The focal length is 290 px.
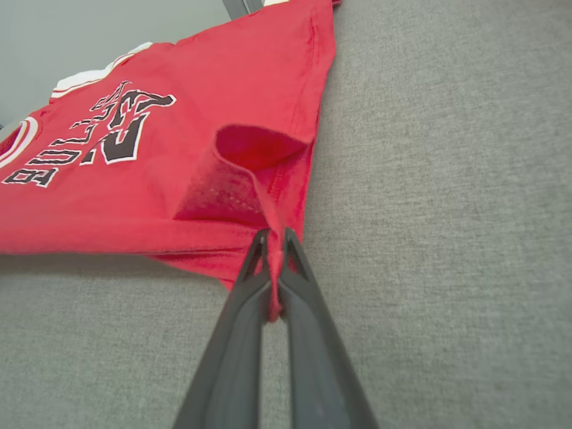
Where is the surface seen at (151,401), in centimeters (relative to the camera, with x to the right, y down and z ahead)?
(-6.3, 8.7, 13.1)

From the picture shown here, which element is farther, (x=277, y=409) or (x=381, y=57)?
(x=381, y=57)

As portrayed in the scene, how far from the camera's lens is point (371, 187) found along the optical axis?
0.477ft

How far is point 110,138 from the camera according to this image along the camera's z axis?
23.6 centimetres

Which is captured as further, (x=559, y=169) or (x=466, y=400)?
(x=559, y=169)

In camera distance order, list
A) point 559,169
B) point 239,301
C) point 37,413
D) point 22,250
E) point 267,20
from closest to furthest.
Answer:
point 239,301 → point 559,169 → point 37,413 → point 22,250 → point 267,20

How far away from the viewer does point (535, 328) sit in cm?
10.2

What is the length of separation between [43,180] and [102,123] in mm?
73

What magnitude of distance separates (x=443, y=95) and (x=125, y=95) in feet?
0.888

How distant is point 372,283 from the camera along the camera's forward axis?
124 mm

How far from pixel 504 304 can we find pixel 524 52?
13.9cm

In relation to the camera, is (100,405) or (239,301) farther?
(100,405)

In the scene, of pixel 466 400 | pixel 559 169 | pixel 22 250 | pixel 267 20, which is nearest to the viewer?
pixel 466 400

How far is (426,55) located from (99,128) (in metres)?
0.268

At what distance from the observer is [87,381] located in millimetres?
146

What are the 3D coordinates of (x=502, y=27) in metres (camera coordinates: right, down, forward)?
(0.127, -0.110, 0.176)

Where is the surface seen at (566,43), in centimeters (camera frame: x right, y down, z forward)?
(14.8, -9.0, 15.6)

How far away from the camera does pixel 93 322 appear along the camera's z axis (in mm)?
160

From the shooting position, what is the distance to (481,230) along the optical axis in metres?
0.121

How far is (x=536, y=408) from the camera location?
9.2cm

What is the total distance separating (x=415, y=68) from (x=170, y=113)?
171mm

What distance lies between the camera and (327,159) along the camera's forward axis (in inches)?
6.36
